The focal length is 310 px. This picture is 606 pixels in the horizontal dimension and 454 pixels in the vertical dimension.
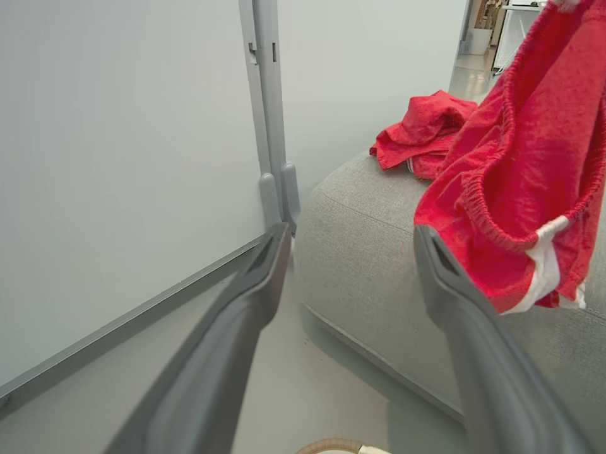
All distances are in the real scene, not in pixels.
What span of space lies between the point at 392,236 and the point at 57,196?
44.6 centimetres

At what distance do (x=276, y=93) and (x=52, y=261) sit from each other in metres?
0.468

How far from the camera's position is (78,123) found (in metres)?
0.425

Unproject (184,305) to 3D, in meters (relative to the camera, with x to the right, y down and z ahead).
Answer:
(-0.245, 0.164, 0.682)

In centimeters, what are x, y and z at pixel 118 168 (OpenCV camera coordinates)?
(-27.1, -8.7, 48.5)

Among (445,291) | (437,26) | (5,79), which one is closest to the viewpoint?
(445,291)

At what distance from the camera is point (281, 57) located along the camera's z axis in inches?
23.73

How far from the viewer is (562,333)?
263mm

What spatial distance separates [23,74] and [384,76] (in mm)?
769

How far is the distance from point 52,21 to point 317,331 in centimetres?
60.0

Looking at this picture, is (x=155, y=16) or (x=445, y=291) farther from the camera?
(x=155, y=16)

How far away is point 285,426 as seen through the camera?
48.1 cm

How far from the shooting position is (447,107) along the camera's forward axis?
1.186 ft

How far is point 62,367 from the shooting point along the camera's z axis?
1.905 feet

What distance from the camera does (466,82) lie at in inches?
99.70

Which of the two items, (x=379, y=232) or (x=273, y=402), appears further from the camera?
(x=273, y=402)

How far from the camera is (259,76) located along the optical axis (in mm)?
589
